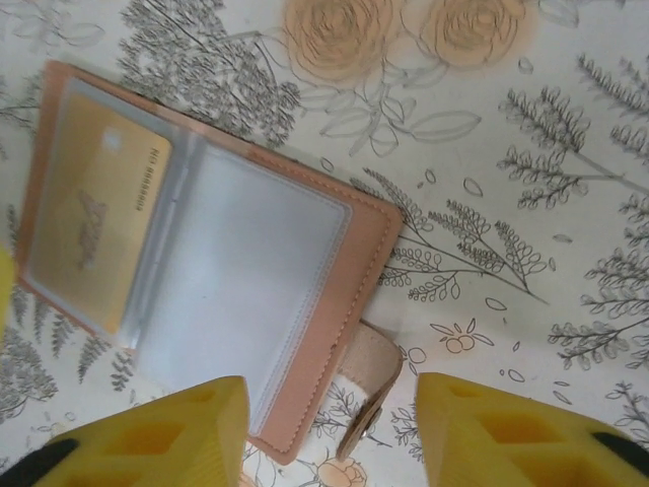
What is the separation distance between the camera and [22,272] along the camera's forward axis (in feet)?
0.610

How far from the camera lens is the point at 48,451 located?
6.1 centimetres

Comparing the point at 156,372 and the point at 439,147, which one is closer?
the point at 439,147

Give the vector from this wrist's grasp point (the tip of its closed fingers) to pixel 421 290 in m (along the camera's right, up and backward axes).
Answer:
(0.029, 0.020, -0.036)

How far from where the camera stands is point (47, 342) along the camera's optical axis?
0.192 m

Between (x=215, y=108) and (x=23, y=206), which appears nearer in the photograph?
(x=215, y=108)

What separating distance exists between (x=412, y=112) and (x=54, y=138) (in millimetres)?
150

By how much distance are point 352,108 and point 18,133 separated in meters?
0.160

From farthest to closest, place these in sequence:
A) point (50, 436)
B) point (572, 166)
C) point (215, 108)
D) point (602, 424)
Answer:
point (50, 436) > point (215, 108) > point (572, 166) > point (602, 424)

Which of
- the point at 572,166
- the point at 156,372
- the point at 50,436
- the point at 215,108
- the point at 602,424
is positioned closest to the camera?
the point at 602,424

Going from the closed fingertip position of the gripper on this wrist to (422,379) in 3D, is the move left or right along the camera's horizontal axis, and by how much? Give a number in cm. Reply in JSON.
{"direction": "right", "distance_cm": 2.0}

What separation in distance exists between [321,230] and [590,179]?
82mm

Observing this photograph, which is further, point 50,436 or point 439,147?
point 50,436

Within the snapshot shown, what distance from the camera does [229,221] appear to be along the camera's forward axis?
14.9cm

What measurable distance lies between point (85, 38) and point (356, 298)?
0.153 meters

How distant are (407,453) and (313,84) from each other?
0.430 ft

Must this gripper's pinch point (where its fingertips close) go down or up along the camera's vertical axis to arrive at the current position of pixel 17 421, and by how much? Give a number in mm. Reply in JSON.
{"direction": "down", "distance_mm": 59}

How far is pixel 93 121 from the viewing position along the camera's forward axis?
0.516 feet

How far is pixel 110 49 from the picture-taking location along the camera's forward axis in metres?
0.159

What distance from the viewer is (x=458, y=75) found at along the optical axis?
118 millimetres

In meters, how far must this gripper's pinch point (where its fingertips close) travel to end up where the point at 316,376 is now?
0.051

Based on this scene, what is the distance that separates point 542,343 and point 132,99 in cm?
17.1

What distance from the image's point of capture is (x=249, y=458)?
6.32 inches

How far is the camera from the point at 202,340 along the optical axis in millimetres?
159

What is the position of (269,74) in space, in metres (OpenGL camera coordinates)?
(-0.020, 0.059, -0.138)

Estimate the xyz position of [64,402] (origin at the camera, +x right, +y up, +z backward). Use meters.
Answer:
(-0.130, -0.079, -0.194)

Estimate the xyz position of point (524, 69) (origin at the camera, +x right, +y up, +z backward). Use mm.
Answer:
(57, 50, -112)
